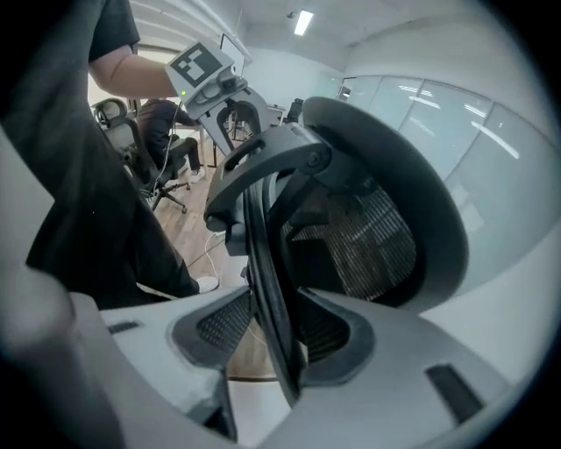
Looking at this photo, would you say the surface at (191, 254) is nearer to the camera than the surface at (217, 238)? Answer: Yes
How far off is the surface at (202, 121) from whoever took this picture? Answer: Roughly 157 millimetres
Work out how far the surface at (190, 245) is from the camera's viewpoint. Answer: Roughly 1092 millimetres
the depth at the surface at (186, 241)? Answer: Roughly 1103 millimetres
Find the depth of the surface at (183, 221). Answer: Roughly 1215 millimetres
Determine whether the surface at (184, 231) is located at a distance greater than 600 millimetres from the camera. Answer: Yes
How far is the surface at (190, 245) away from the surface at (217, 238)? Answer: Roughly 270 millimetres
